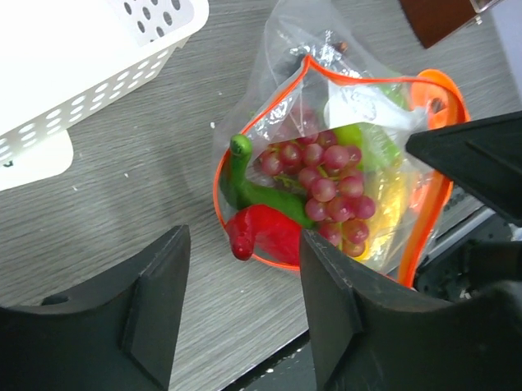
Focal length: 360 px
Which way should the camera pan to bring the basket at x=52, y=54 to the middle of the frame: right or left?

left

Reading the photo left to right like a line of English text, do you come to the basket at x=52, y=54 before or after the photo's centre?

before

